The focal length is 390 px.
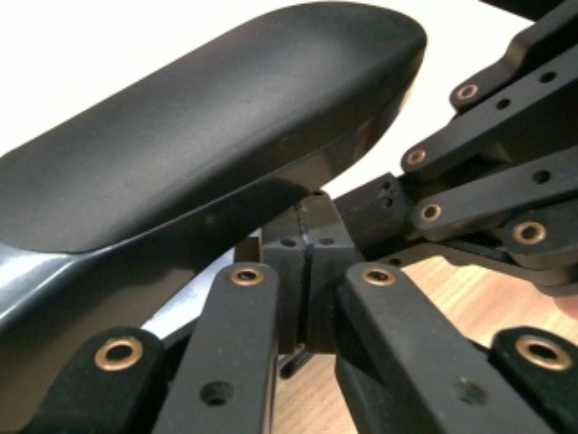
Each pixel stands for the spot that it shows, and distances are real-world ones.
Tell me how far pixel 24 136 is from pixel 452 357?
0.223 m

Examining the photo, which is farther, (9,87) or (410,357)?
(9,87)

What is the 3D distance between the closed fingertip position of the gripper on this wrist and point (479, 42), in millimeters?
285

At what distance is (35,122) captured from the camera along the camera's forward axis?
0.667 feet

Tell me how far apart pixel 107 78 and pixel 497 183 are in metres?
0.229

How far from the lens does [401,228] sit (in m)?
0.117

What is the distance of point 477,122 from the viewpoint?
103 mm

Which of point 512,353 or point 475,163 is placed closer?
point 512,353

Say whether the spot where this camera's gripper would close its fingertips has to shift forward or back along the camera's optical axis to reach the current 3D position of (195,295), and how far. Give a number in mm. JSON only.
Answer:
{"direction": "forward", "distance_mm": 18}

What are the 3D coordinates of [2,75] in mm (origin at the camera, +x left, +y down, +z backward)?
(177, -88, -230)

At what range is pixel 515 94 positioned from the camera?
9.8 centimetres

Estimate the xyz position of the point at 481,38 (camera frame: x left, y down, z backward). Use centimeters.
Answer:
(-15.1, -14.0, -31.8)

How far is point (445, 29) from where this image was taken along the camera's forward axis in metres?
0.324

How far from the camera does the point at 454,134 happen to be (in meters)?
0.107

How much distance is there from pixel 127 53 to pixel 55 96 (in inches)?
2.43

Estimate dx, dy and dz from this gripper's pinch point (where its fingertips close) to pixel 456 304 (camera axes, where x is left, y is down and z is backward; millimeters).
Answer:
(-61, 32, -43)

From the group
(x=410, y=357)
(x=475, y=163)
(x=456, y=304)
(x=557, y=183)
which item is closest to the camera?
(x=410, y=357)

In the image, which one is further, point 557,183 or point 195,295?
point 195,295

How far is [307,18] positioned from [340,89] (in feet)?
0.079

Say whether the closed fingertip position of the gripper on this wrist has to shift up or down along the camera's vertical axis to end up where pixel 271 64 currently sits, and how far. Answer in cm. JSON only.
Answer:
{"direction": "up", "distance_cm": 3.3}

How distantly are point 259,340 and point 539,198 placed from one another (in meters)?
0.066

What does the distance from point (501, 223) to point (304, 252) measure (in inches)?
1.83

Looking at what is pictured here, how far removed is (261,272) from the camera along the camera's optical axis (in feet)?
0.243

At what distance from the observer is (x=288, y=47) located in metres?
0.081

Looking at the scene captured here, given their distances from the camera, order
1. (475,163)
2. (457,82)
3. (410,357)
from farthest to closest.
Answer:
(457,82) > (475,163) > (410,357)

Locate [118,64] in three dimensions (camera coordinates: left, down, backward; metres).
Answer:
(0.111, -0.099, -0.248)

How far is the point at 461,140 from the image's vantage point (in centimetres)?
10.4
